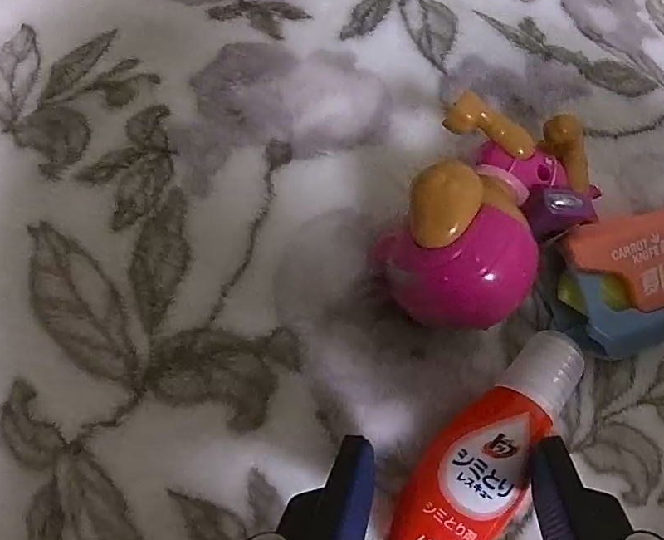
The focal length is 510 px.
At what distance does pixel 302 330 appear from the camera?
13.4 centimetres

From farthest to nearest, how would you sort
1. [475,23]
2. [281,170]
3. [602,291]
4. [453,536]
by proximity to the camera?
[475,23] > [281,170] > [602,291] > [453,536]

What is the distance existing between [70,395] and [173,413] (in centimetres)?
3.1

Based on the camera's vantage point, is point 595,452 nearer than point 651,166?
Yes

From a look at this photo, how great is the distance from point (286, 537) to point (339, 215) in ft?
0.29

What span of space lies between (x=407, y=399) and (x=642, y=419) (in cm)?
7.8

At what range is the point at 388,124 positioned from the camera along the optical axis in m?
0.15

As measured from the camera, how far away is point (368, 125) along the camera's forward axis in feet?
0.51

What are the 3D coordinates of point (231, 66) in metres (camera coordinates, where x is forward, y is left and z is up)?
(0.158, 0.036, 0.066)

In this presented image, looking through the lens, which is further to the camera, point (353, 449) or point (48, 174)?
point (48, 174)

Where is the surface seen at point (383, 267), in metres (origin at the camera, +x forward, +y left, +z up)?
(0.137, -0.014, 0.001)

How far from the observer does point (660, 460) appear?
0.426 feet

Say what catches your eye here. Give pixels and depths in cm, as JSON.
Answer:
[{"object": "red bottle", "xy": [476, 481], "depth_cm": 10.4}, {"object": "floral blanket", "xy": [118, 164], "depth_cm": 14.4}]

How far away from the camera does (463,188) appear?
0.11 metres

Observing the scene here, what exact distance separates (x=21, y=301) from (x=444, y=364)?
0.12 metres

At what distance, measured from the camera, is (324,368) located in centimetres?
13.1

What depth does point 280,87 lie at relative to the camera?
15.6 centimetres

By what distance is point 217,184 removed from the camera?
0.474ft
